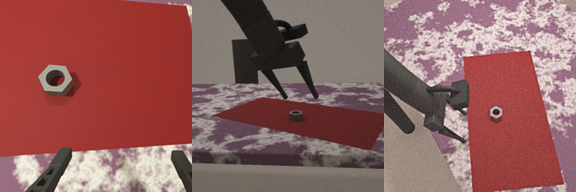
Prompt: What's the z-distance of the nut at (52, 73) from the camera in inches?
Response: approximately 9.6 inches

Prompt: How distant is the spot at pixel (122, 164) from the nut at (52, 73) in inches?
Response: approximately 6.3 inches

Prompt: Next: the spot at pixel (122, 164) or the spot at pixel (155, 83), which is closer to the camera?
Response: the spot at pixel (122, 164)

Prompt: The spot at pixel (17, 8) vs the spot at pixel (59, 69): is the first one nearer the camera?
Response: no

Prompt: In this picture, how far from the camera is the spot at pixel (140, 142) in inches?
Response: approximately 8.9 inches

